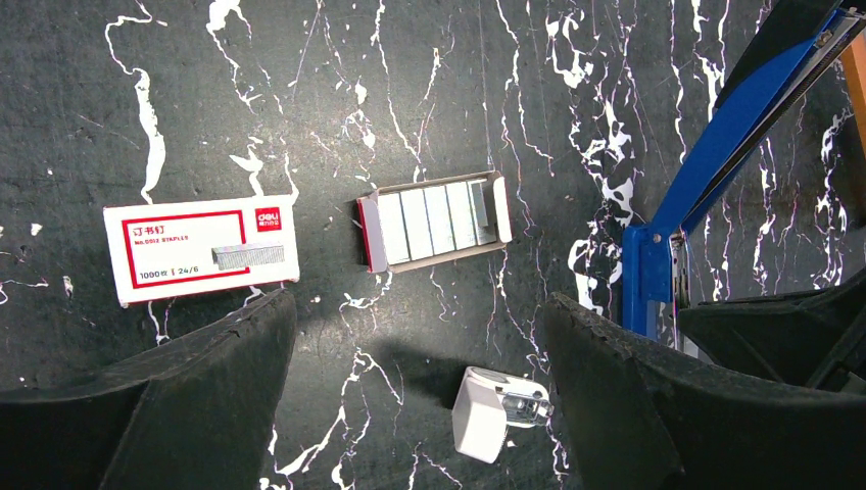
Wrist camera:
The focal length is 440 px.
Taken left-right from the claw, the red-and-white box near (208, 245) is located 0.085m left.
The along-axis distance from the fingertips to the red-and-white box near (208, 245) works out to 0.033m.
